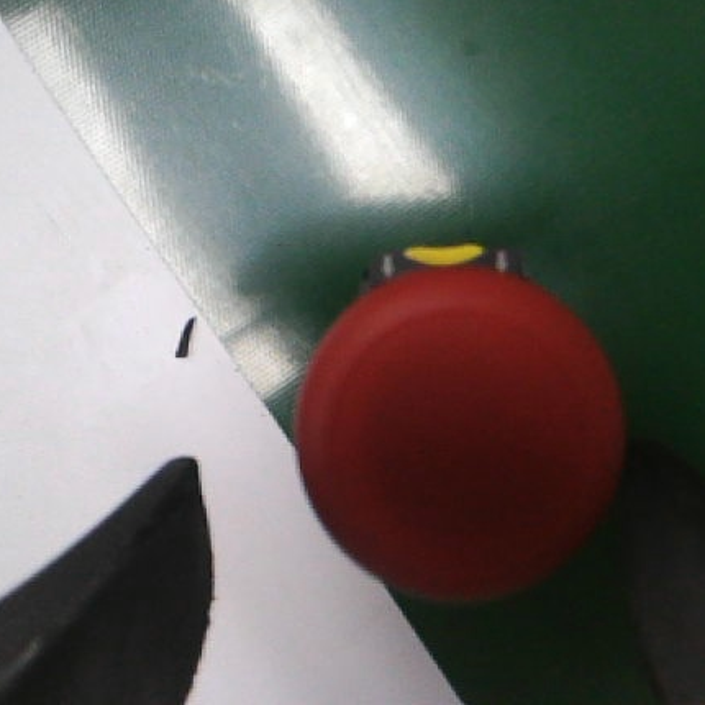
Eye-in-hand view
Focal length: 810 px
From this photo, how wide is the red button at column 461, row 418? Give it in centimetres. Reply in plain English. Somewhere near 4.5 cm.
